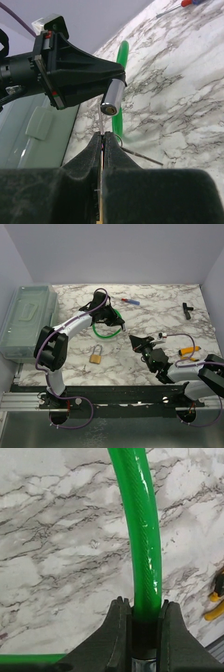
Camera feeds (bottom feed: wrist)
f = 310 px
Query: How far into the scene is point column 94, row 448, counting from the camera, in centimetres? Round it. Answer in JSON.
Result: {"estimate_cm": 24}
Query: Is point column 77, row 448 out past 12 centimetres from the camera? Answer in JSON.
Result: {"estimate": true}
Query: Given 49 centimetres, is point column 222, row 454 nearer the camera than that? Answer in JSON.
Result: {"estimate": true}
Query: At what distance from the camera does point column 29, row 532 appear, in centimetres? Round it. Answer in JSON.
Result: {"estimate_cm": 23}
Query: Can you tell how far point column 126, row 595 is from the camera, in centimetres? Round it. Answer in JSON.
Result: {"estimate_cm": 34}
